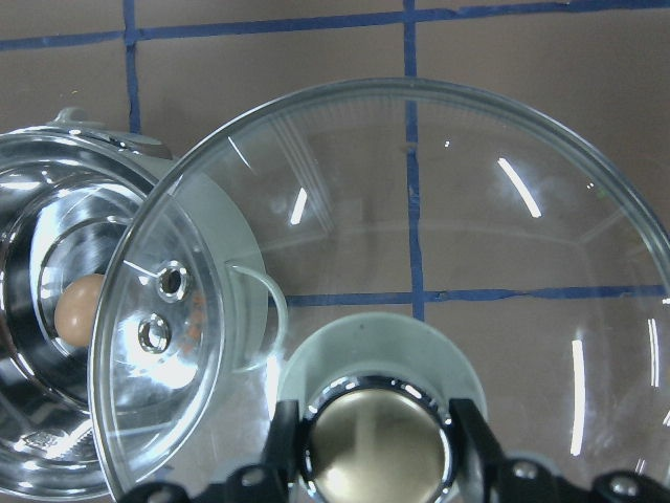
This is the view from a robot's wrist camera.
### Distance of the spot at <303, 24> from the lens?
Approx. 41.6 centimetres.

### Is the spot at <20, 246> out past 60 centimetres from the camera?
No.

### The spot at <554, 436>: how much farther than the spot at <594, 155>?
Approx. 23.9 centimetres.

